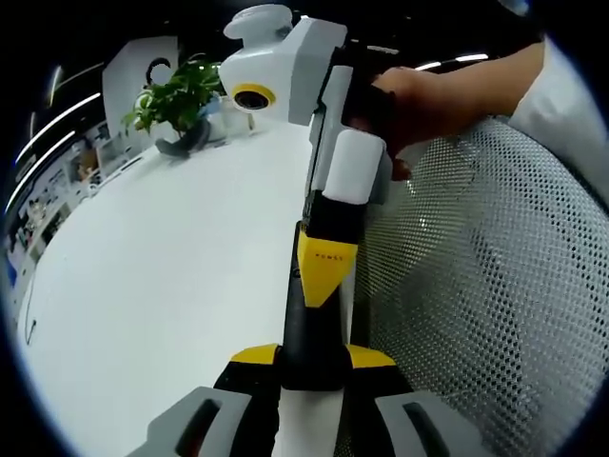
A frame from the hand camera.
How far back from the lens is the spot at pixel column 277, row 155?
~37.4 centimeters
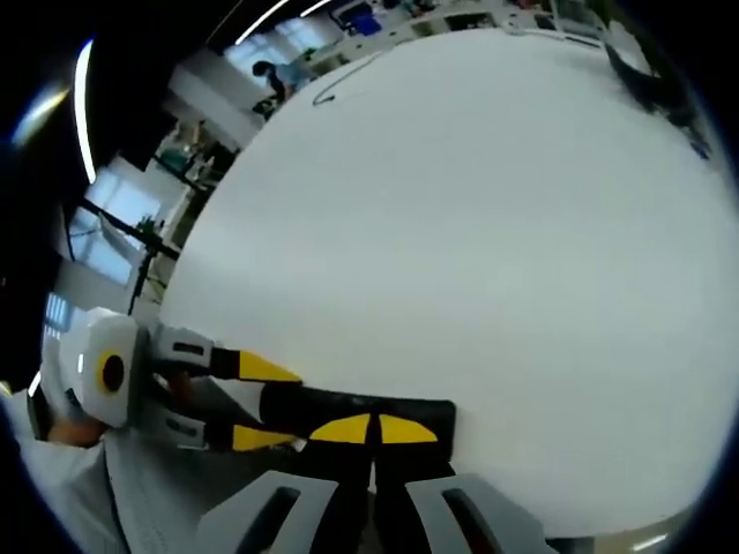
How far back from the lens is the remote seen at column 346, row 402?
~14.2 centimeters
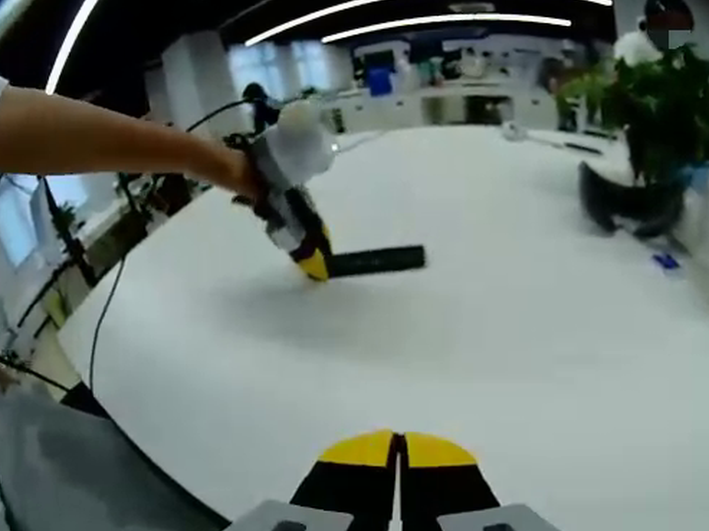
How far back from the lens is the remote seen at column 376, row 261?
~36.4 centimeters
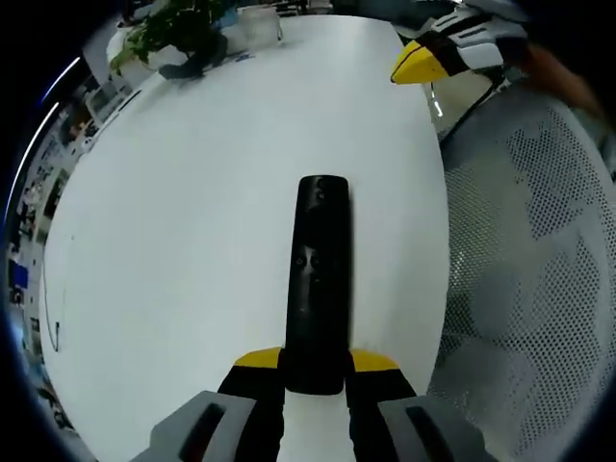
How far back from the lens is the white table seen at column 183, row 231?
~15.5 centimeters
